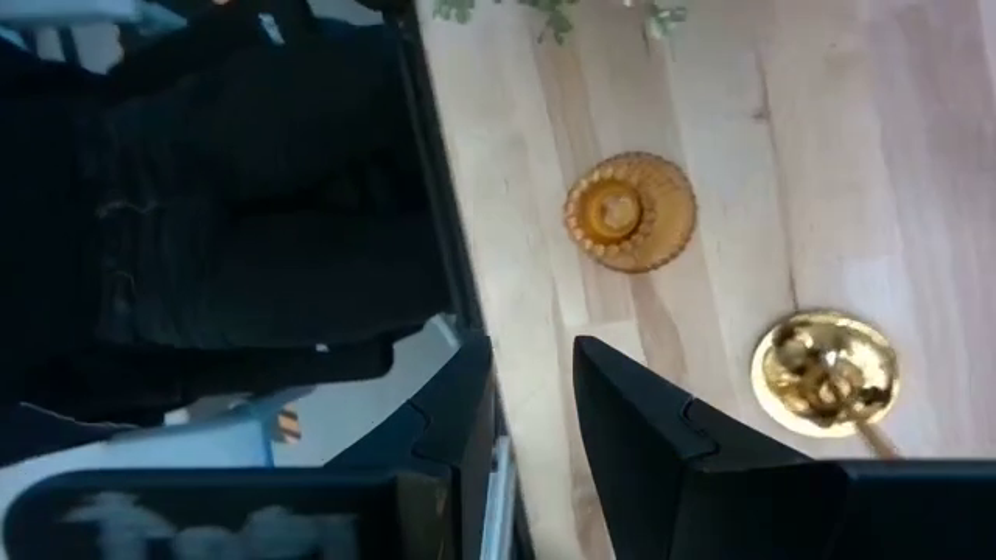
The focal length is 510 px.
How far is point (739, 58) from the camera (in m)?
0.267
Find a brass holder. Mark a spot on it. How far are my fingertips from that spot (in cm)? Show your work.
Where the fingertips would meet: pixel (544, 365), depth ≈ 10.9 cm
Brass holder: pixel (825, 374), depth ≈ 26.6 cm
Ahead = object depth - fingertip depth = 26.6 - 10.9 = 15.7 cm
Right of the fingertips ≈ 16.5 cm
Down from the fingertips ≈ 3.2 cm
Total distance = √(ahead² + right² + down²) = √(15.7² + 16.5² + 3.2²) = 23.0 cm
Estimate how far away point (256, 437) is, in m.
0.527
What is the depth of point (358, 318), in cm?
66.8
